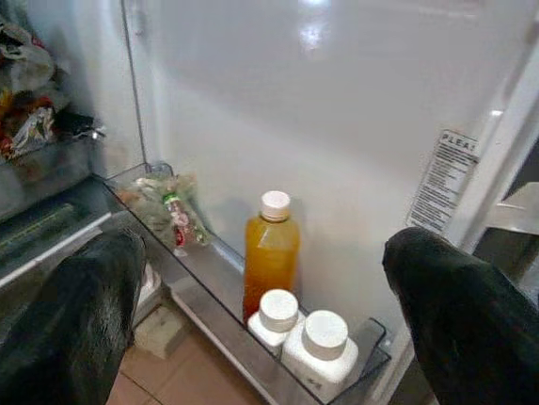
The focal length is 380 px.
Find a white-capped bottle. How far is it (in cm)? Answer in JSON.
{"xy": [278, 315], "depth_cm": 37.1}
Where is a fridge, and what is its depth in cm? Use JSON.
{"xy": [387, 112], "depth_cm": 30.9}
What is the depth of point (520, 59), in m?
0.220
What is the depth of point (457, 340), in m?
0.071
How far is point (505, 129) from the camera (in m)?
0.227
